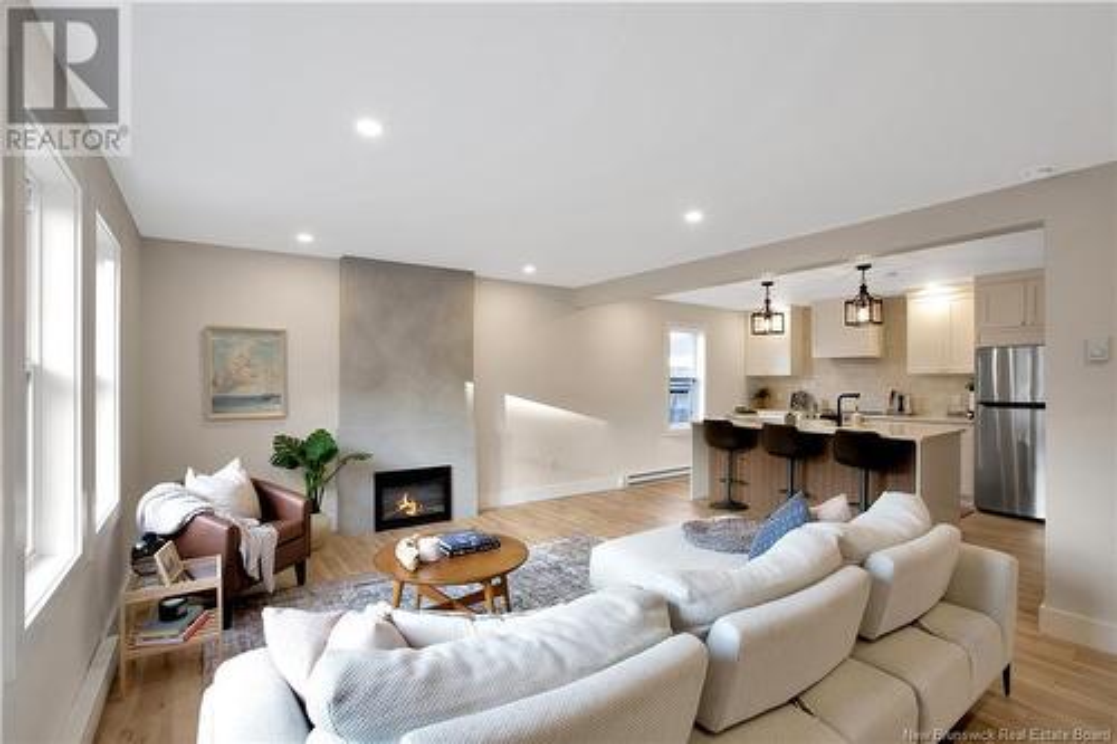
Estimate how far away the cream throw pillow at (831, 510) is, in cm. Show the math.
Endpoints: (810, 508), (852, 508)
Physical size ≈ 19.3 cm
Size in pixels = 852 - 810 = 42 px
Focal length ≈ 530 px
Depth = focal length × physical size / size in pixels = 530 × 19.3 / 42 = 243.5 cm
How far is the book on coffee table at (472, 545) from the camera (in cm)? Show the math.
Endpoints: (439, 547), (497, 536)
Physical size ≈ 32.4 cm
Size in pixels = √((497 - 439)² + (547 - 536)²) = 59 px
Depth = focal length × physical size / size in pixels = 530 × 32.4 / 59 = 291.1 cm
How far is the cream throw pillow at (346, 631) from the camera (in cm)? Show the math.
Endpoints: (265, 645), (409, 646)
Physical size ≈ 31.3 cm
Size in pixels = √((409 - 265)² + (646 - 645)²) = 144 px
Depth = focal length × physical size / size in pixels = 530 × 31.3 / 144 = 115.2 cm
